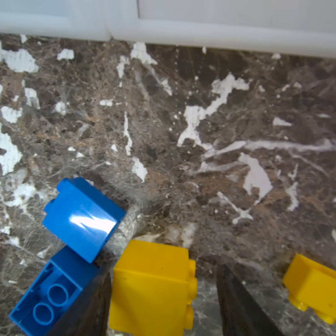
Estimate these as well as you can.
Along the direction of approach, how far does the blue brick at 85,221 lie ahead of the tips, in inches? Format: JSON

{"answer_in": 1.0}

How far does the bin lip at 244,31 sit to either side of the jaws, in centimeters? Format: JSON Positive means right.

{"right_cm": 3.4}

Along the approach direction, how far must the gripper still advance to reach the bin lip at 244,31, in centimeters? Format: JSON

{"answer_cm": 2.8}

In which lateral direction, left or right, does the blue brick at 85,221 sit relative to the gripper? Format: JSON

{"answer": "left"}

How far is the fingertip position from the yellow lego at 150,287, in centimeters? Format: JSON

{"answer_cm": 0.7}

